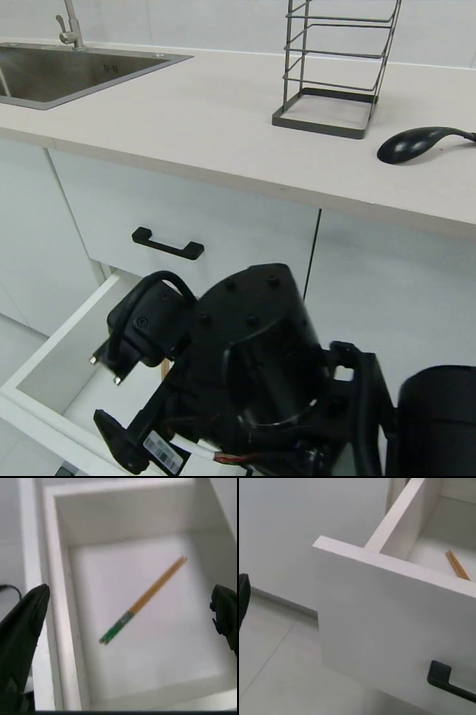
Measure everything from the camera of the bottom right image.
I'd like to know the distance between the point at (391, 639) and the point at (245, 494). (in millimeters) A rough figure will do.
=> 436
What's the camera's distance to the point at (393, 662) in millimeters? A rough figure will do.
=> 362
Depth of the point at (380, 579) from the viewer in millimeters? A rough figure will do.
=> 278
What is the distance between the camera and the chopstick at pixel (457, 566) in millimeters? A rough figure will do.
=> 518
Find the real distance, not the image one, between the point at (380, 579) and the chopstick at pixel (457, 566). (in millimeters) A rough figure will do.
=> 281
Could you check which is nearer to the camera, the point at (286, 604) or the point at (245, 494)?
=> point at (245, 494)
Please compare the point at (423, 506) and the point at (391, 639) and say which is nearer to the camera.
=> point at (391, 639)
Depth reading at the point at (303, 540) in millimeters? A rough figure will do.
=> 616
